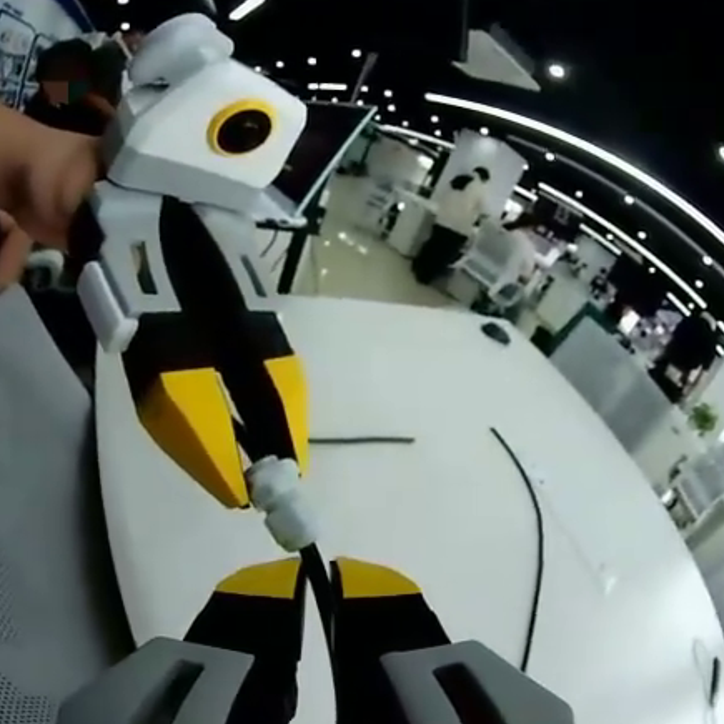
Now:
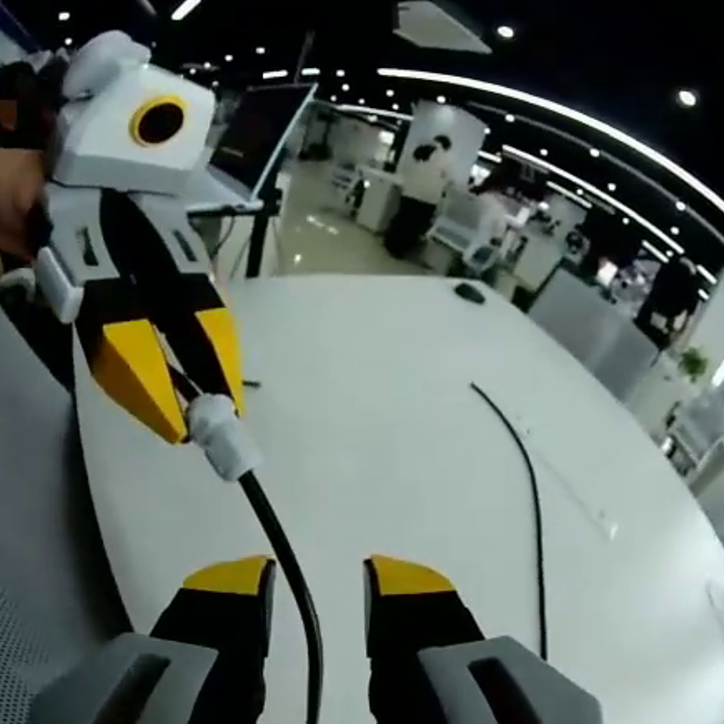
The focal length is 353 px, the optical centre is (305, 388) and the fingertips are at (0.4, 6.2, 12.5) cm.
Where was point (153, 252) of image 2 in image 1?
[219, 281]
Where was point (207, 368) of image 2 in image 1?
[272, 426]
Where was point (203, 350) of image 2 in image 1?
[270, 405]
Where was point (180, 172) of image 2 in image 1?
[253, 189]
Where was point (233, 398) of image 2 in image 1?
[298, 460]
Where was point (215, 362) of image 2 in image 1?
[282, 420]
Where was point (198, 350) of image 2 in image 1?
[264, 404]
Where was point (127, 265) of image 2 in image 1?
[189, 296]
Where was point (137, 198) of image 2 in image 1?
[202, 213]
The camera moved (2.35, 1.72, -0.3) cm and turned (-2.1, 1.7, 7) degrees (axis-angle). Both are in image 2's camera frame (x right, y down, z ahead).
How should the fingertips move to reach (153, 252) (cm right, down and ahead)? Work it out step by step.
In image 1: (219, 281)
Lens distortion: too large to triangulate
Depth by eye ≈ 14.7 cm
Right of the camera ≈ -7.2 cm
Down from the camera ≈ -6.5 cm
From the fingertips = (right, down, depth) - fingertips = (-7.2, -6.5, 14.7) - (0.4, 6.2, 12.5) = (-7.6, -12.7, 2.2) cm
Between the fingers? no
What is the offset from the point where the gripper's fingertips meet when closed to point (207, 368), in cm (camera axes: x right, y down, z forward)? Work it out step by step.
In image 1: (272, 426)
Lens distortion: small
With the camera's turn undone = (272, 426) rotated by (2.1, -1.7, -7) degrees = (266, 417)
Disparity in x = 266 - 207 = 59 px
Pixels from centre = 266 - 305 = -39 px
Depth = (focal length × move right - pixels from centre × move ahead) / disparity = (353 × 2.35 - (-39) × (-0.3)) / 59 = (829.55 - 11.7) / 59 = 817.85 / 59 = 13.9 cm
Right of the camera = (x - centre x) × depth / focal length = (207 - 305) × 13.9 / 353 = -3.9 cm
Down from the camera = (y - centre y) × depth / focal length = (368 - 388) × 13.9 / 353 = -0.8 cm
From the fingertips = (right, down, depth) - fingertips = (-3.9, -0.8, 13.9) - (0.4, 6.2, 12.5) = (-4.3, -7.0, 1.4) cm
Between the fingers? no
